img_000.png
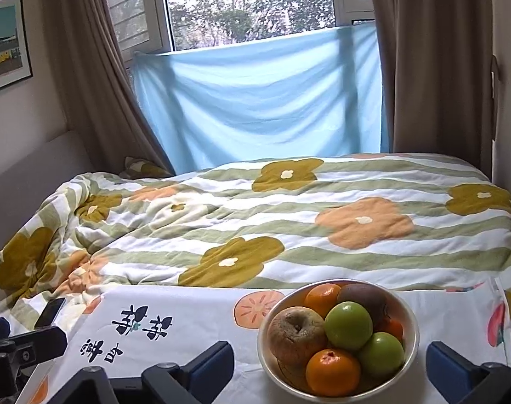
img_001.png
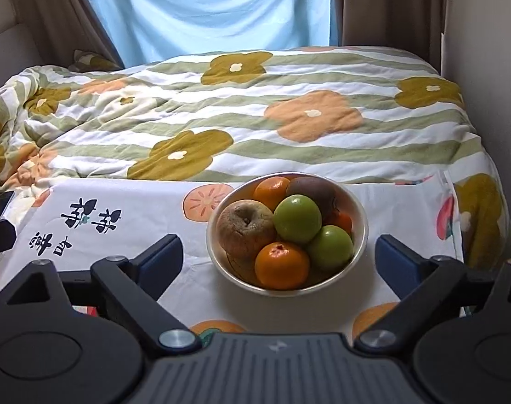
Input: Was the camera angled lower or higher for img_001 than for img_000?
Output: Lower.
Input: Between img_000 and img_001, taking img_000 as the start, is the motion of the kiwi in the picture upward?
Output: Yes.
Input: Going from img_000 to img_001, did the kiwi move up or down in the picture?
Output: Up.
